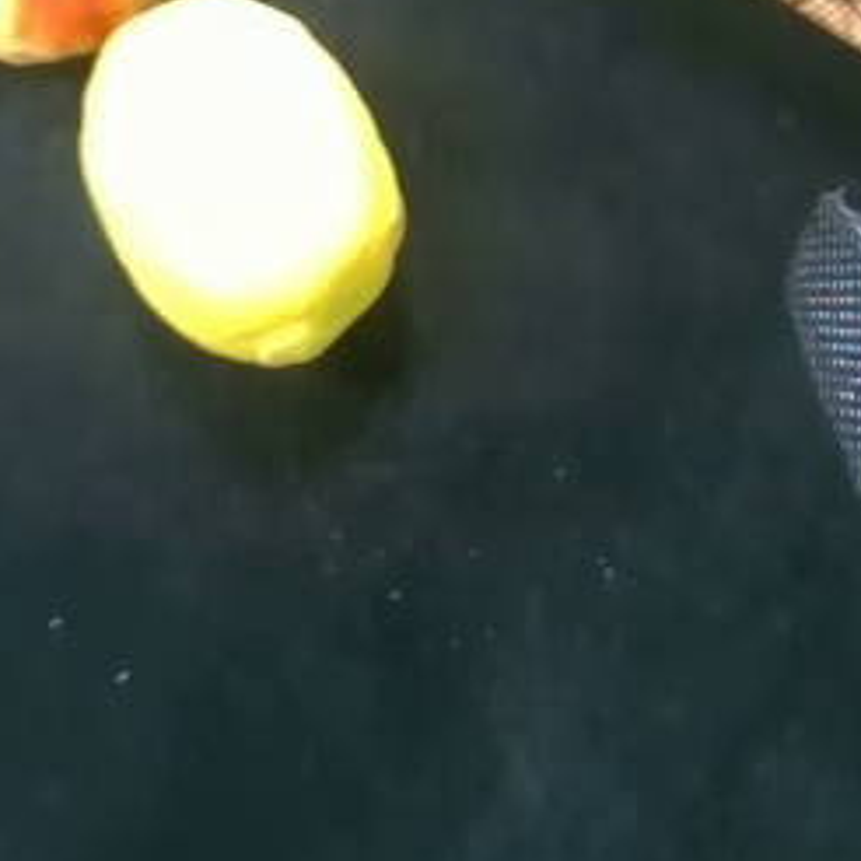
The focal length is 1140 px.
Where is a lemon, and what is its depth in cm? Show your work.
Location: (236, 152)
Opposite edges: (155, 8), (324, 346)
Size in pixels = √((324 - 155)² + (346 - 8)²) = 378 px
Actual size ≈ 7.9 cm
Depth = focal length · actual size / size in pixels = 1140 · 7.9 / 378 = 23.8 cm
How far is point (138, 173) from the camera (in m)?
0.23
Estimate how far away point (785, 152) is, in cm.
27.2
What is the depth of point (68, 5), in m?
0.26
